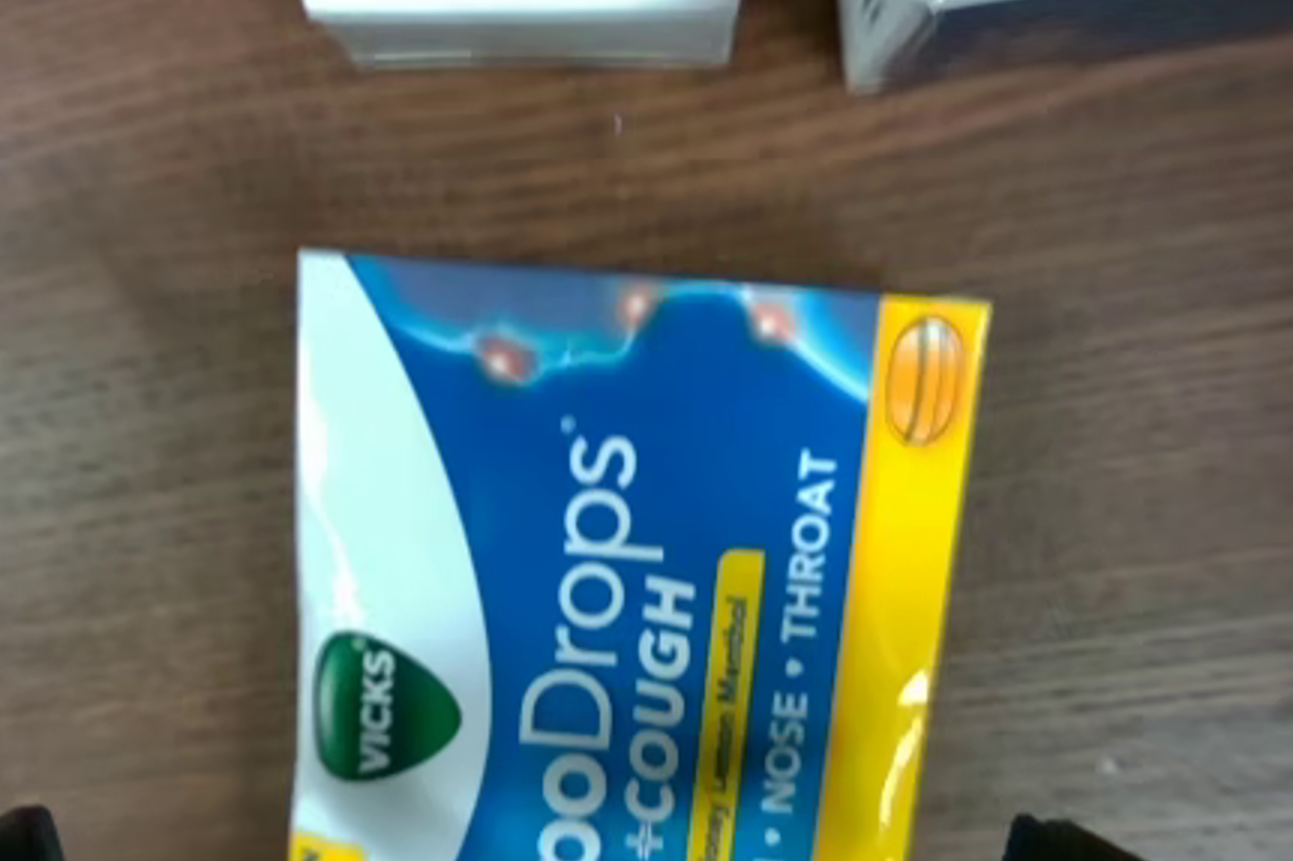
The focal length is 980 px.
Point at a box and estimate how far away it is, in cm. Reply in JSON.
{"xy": [631, 463], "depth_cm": 11.2}
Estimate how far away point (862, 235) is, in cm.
13.5
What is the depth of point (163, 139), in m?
0.14
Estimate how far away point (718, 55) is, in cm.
12.9
